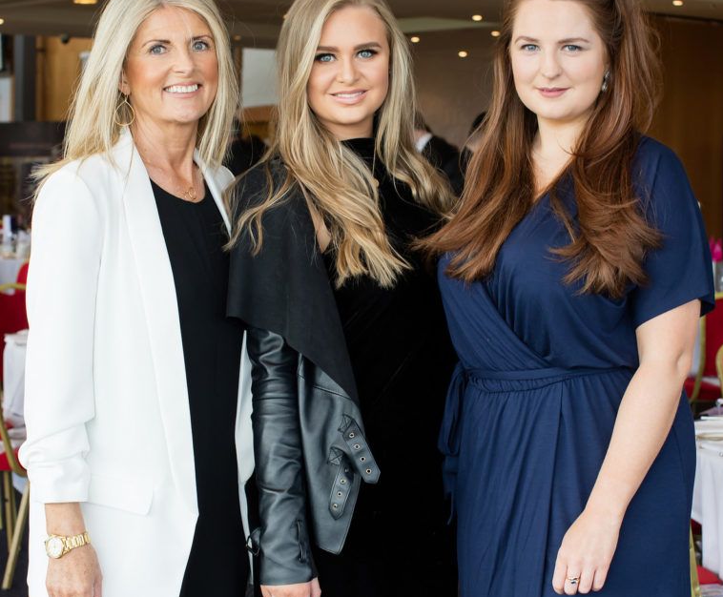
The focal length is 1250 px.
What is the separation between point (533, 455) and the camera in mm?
2060

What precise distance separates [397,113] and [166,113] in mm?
443

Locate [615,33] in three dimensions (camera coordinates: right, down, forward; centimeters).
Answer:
(42, -43, 205)

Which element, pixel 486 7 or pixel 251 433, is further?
pixel 486 7

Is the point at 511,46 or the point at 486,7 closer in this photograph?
the point at 511,46

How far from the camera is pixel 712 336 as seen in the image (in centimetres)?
687

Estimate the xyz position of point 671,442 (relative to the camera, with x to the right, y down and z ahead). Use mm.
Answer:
(512, 238, 2054)

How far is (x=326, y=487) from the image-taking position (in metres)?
2.14

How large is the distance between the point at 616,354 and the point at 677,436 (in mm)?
184

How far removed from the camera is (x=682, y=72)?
1456cm

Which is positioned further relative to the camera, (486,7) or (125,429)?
(486,7)

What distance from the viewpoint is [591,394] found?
6.66ft

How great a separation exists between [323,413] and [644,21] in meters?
0.84

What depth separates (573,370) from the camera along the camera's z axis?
80.4 inches

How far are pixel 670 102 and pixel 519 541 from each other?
1316 cm

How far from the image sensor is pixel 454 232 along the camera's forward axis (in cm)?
213

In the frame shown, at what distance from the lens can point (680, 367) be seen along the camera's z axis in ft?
6.49

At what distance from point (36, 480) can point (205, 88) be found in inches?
28.8

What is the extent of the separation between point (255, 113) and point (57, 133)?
11.4 feet

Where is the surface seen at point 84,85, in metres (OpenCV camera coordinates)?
(-0.46, -0.36, 2.11)

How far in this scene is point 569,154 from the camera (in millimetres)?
2093
